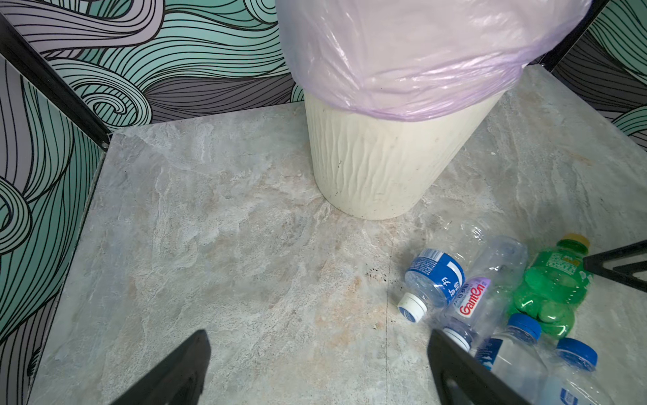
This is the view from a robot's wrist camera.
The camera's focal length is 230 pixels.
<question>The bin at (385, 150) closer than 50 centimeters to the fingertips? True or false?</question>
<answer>true</answer>
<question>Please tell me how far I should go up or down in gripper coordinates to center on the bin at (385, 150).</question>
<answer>2.8 centimeters up</answer>
